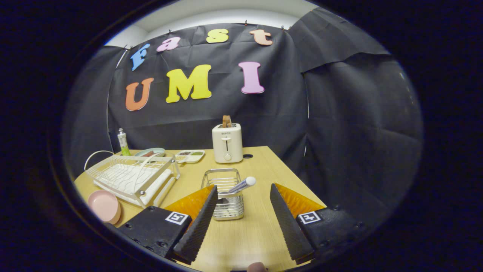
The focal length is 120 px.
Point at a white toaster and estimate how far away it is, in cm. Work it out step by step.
Location: (227, 135)
Endpoints: (212, 144), (241, 142)
Size in the image = √((241 − 212)² + (144 − 142)²) = 29 px
Physical size ≈ 12.1 cm
Distance from the camera = focal length × physical size ÷ size in the image = 120 × 12.1 ÷ 29 = 50.1 cm
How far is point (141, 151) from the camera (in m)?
0.575
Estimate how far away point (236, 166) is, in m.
0.465
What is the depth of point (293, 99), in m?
0.827
